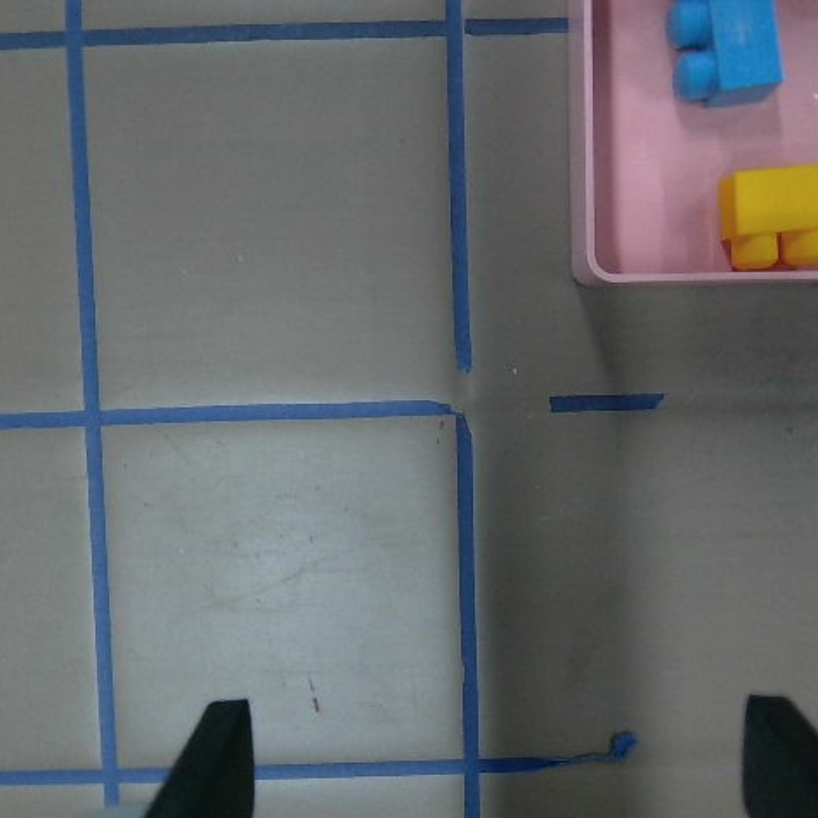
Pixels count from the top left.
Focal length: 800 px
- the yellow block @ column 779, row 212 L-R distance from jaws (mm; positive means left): -186
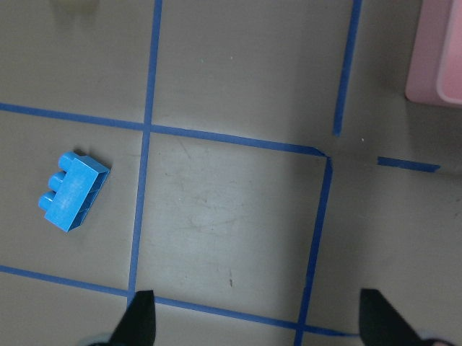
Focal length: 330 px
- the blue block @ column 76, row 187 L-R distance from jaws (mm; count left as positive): 216
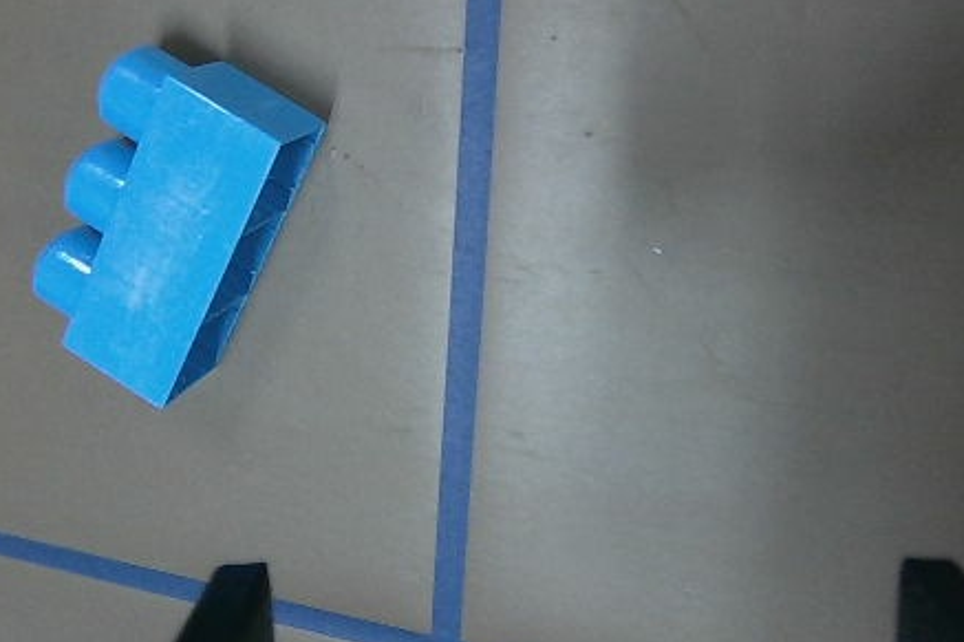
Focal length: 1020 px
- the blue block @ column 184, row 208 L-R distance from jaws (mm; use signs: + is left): 104
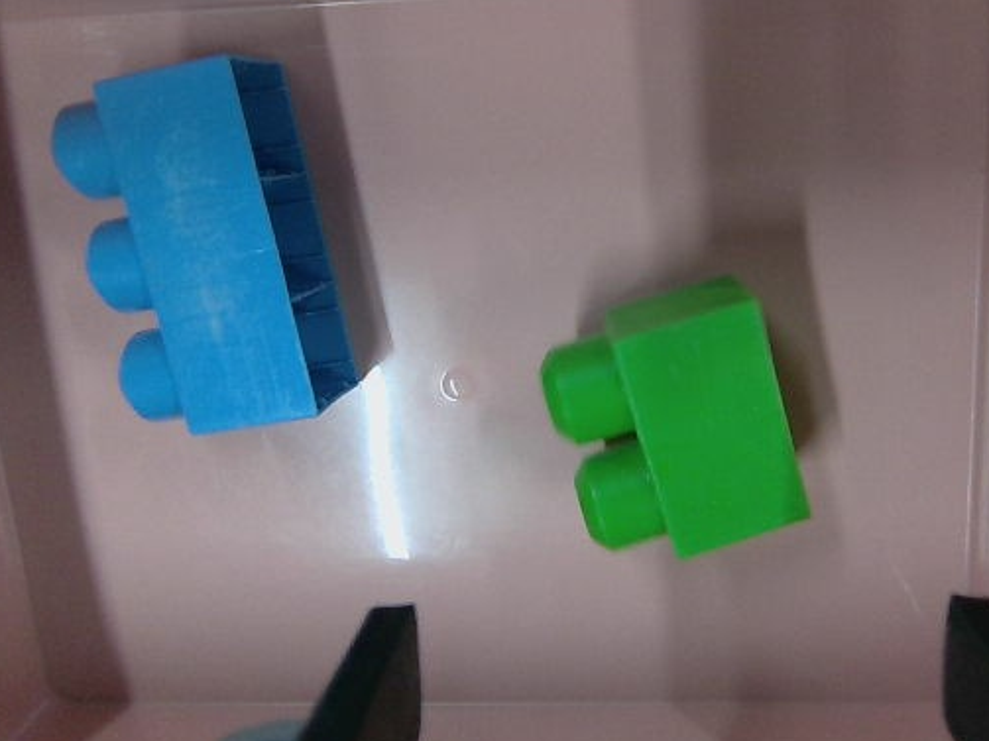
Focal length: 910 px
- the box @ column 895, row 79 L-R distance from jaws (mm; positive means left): -66
